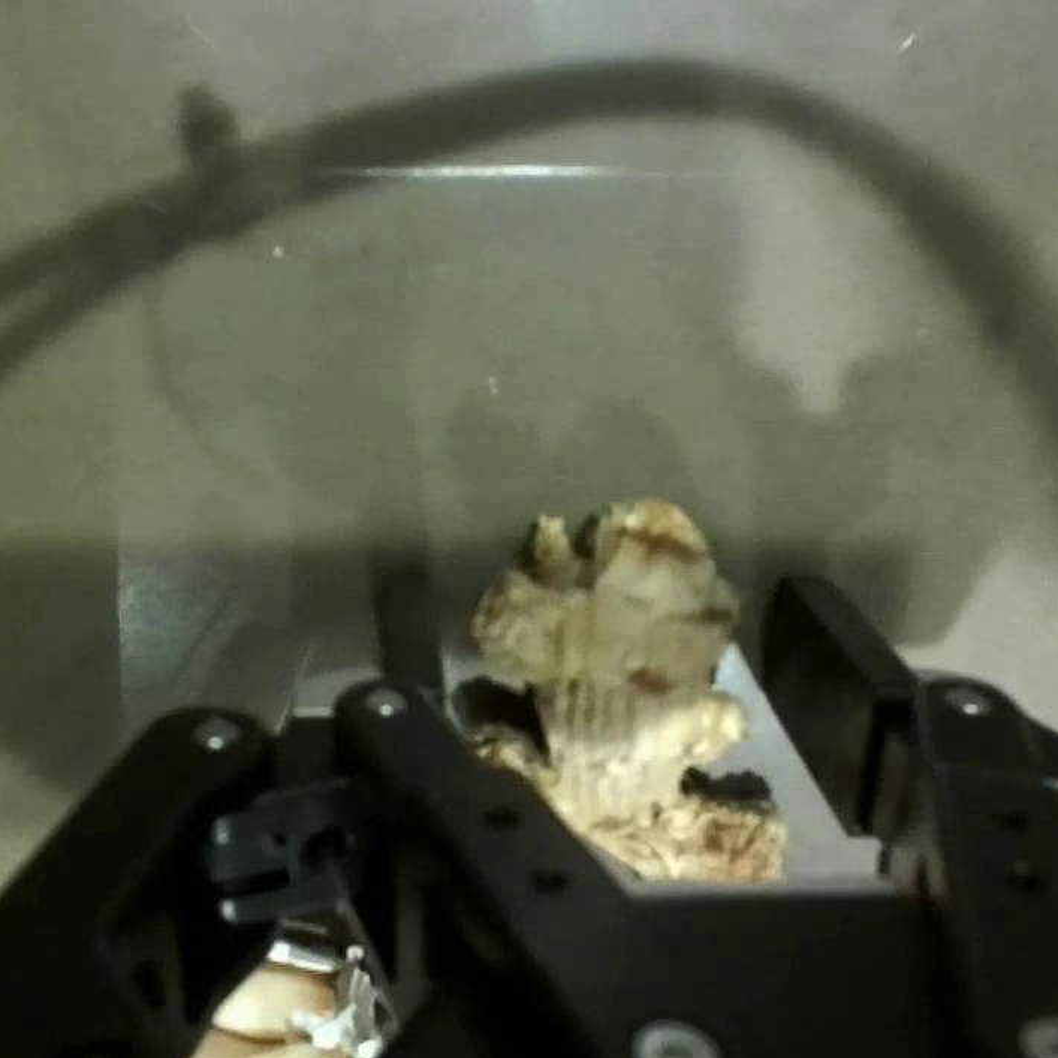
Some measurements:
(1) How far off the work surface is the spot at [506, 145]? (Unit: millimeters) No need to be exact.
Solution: 0 millimetres
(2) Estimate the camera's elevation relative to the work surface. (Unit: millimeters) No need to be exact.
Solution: 162 millimetres
